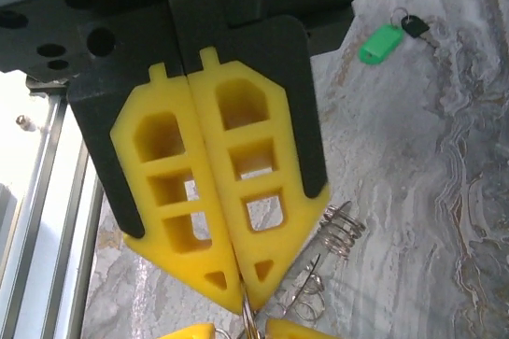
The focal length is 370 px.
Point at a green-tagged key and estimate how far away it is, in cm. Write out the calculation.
Pixel: (386, 39)
Endpoints: (371, 35), (389, 53)
Apparent size = √((389 − 371)² + (53 − 35)²) = 25 px
Real size ≈ 2.3 cm
Distance = focal length × real size ÷ apparent size = 370 × 2.3 ÷ 25 = 34.0 cm
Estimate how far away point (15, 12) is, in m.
0.07
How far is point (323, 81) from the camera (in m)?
0.30
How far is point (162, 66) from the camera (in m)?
0.08
